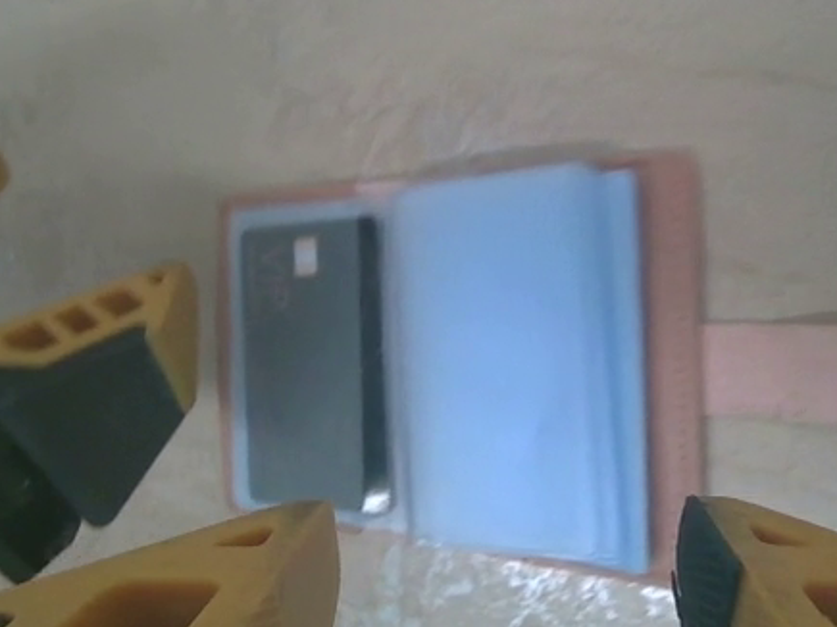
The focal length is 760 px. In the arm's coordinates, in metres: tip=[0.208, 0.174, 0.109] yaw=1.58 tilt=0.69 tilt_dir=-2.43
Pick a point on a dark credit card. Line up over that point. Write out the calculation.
Dark credit card: at (306, 362)
Going straight down, the gripper lands at: (710, 419)
Gap right in the image ~ -0.120 m
Gap up in the image ~ 0.009 m
Image right, in the arm's axes = (cos(yaw), sin(yaw)) = (cos(1.58), sin(1.58)) = (-0.009, 1.000)
Image up, in the arm's axes = (-sin(yaw), cos(yaw)) = (-1.000, -0.009)
Move = gap right * image right + gap up * image up = -0.120 * (-0.009, 1.000) + 0.009 * (-1.000, -0.009) = (-0.008, -0.120) m
Target = tip + move = (0.208, 0.174) + (-0.008, -0.120) = (0.200, 0.054) m
Distance to move = sqrt((-0.008)**2 + (-0.120)**2) = 0.120 m
Lined up before the move (within 0.02 m)? 0.120 >= 0.02, so no
